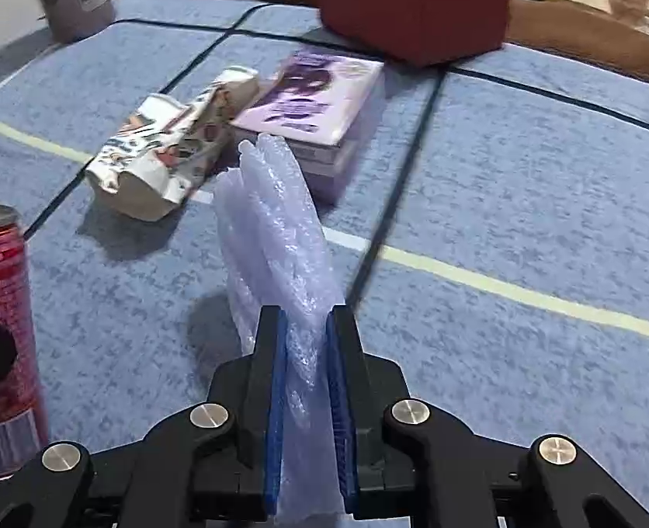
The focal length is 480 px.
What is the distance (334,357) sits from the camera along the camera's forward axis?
0.344 feet

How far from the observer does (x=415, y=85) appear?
0.27m

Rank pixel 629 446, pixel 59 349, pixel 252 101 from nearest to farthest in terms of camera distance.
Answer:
pixel 629 446 < pixel 59 349 < pixel 252 101

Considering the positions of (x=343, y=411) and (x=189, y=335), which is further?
(x=189, y=335)

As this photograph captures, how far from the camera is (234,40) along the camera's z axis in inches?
12.25

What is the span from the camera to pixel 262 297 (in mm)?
130

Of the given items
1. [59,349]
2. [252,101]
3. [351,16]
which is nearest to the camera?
[59,349]

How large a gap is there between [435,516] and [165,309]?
0.15m

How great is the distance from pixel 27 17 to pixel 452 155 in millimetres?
1286

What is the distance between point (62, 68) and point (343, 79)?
0.787ft

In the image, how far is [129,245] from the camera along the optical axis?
0.20 m

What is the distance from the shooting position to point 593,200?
0.21 m

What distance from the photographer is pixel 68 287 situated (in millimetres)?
190

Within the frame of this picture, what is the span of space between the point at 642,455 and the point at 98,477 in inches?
6.69

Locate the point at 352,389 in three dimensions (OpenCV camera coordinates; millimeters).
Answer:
(5, 24, 88)

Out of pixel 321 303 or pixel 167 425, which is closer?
pixel 167 425

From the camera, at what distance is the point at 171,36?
0.32 meters

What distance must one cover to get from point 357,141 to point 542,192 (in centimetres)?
9.3

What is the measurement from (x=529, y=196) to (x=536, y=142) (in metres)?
0.04

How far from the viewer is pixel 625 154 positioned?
228 mm

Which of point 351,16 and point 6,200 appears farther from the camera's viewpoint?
point 351,16

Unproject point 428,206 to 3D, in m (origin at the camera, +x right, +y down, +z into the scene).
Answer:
(0.047, -0.025, 0.212)

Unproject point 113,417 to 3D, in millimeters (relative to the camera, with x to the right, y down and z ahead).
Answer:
(-75, 58, 157)
